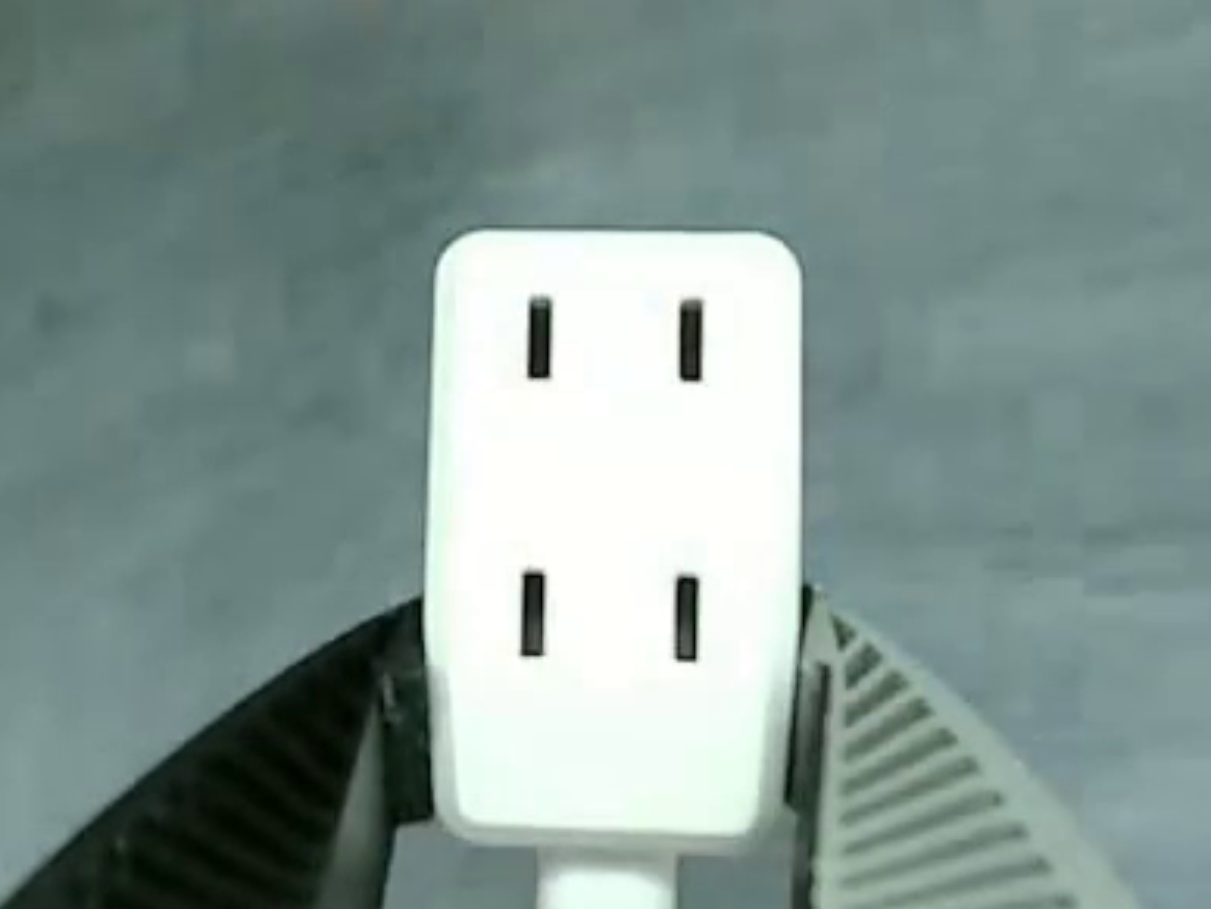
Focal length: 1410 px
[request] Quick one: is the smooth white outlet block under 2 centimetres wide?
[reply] no
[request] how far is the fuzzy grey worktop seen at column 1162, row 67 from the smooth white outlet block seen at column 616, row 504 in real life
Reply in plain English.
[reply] ~9.0 centimetres
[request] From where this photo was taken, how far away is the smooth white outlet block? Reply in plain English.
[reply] I'd say 11.7 centimetres.
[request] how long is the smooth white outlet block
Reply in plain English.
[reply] It comes to about 5.2 centimetres.
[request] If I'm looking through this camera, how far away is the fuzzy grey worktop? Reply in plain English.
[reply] I'd estimate 15.9 centimetres.
